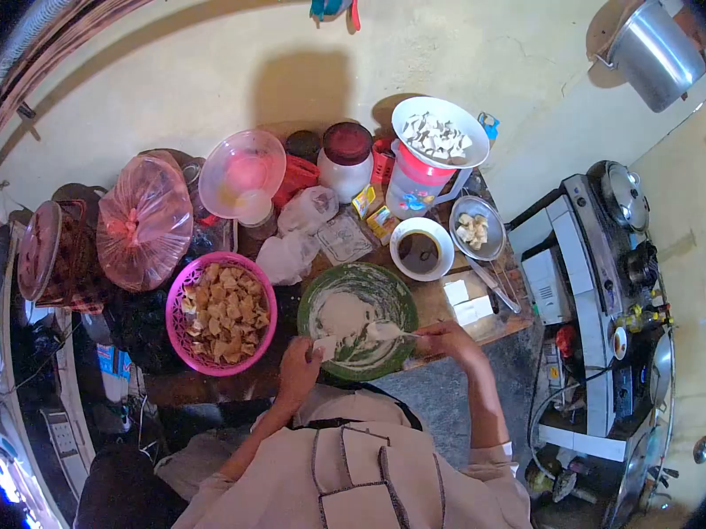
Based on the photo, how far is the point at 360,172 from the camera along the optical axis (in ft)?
1.97

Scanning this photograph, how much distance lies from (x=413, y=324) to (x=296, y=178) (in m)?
0.41

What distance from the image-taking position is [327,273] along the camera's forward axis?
1.843 ft

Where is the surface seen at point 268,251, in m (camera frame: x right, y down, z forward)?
(-0.183, -0.028, 0.571)

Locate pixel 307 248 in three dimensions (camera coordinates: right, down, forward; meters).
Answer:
(-0.098, -0.034, 0.588)

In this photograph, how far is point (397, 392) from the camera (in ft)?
4.17

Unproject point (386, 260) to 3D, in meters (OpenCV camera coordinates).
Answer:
(0.081, -0.010, 0.662)

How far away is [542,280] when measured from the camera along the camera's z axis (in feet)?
4.36

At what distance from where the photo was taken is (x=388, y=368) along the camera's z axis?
1.771 ft

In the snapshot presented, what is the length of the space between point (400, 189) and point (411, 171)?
67mm

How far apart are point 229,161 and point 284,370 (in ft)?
1.57

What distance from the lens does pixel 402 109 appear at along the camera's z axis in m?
0.46

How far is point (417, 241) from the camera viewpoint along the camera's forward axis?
0.93 metres

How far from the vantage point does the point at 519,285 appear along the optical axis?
0.66 m

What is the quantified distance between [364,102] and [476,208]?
38.9 cm

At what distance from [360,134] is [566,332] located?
5.097 ft

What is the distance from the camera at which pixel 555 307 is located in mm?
1244

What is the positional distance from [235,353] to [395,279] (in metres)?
0.37
